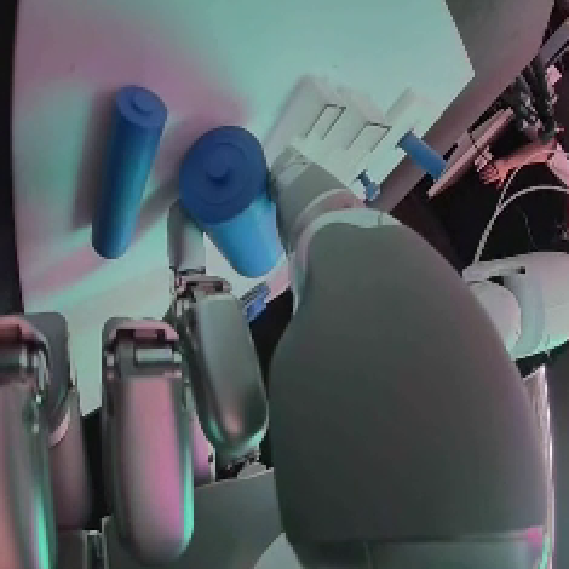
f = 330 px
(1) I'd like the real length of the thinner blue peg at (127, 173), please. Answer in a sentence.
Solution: The physical length of the thinner blue peg at (127, 173) comes to roughly 0.049 m.
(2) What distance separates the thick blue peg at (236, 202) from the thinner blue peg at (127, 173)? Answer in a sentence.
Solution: The distance of the thick blue peg at (236, 202) from the thinner blue peg at (127, 173) is about 0.047 m.
